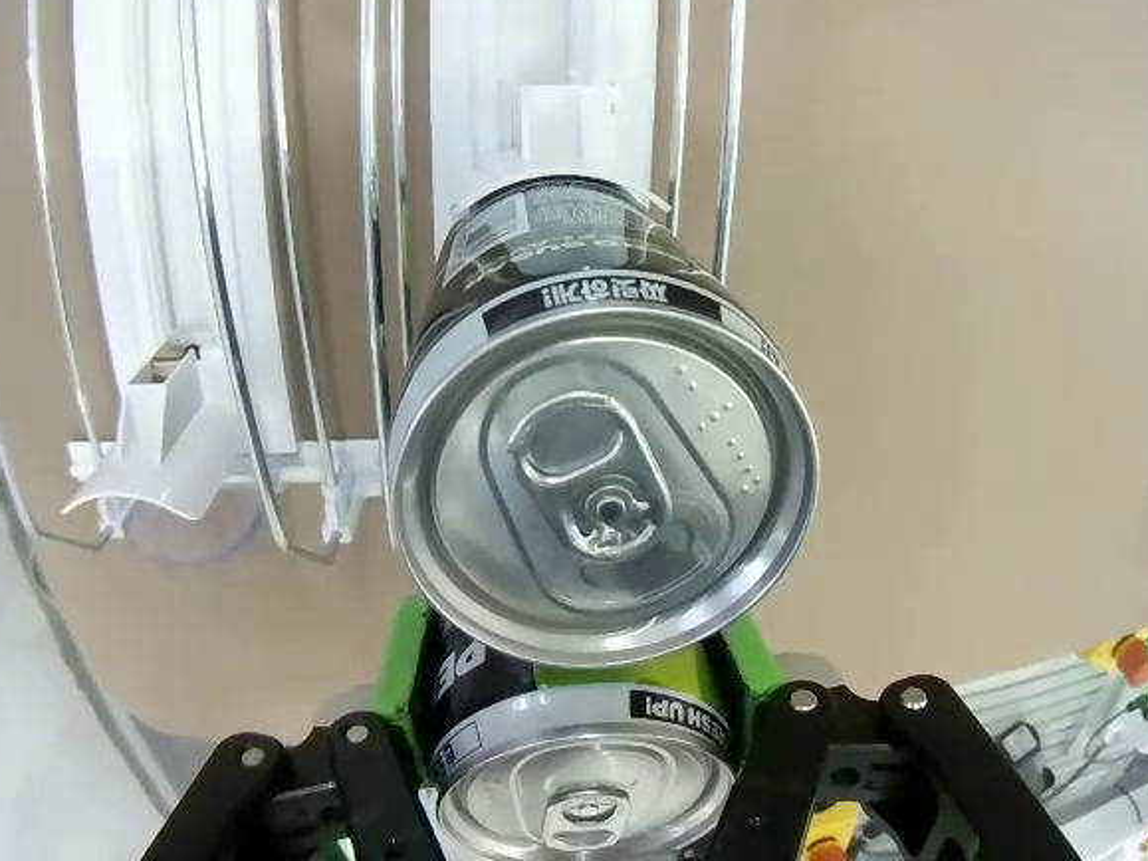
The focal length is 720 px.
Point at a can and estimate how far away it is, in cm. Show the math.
Location: (603, 445)
Opposite edges: (409, 374), (815, 490)
Span in the image = sqrt((815 - 409)**2 + (490 - 374)**2) = 422 px
Actual span ~ 5.4 cm
Distance from the camera = focal length * actual span / span in the image = 720 * 5.4 / 422 = 9.2 cm
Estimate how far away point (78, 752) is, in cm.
134.3
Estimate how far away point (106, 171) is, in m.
0.193
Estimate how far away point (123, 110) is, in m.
0.185
